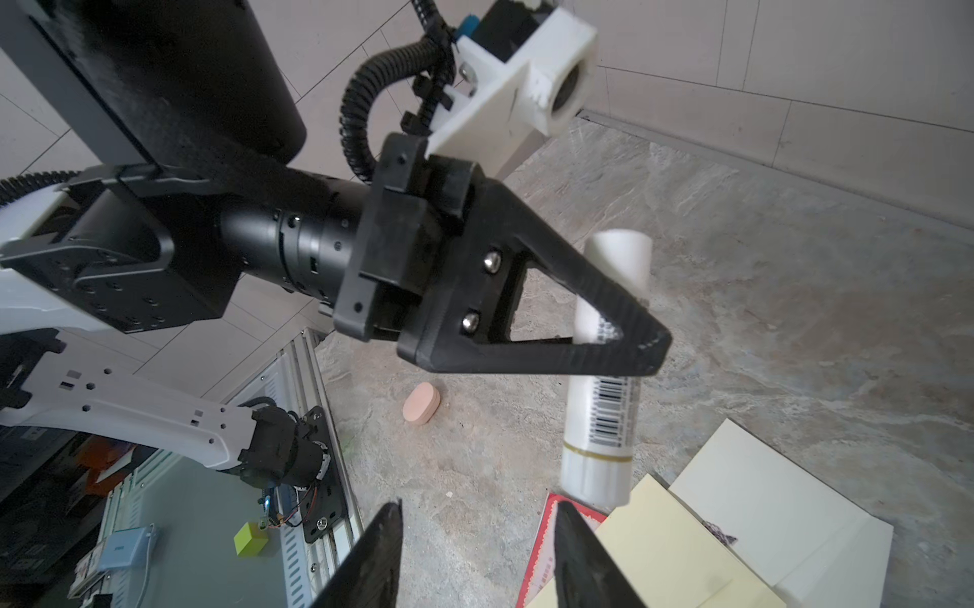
**If the envelope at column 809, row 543 must end up exactly halfway across the photo, which way does it travel, right or left?
A. right
B. left**
B

**Which thirds line would the envelope have to cross the centre of the frame to reach: right or left?
A. right
B. left**
B

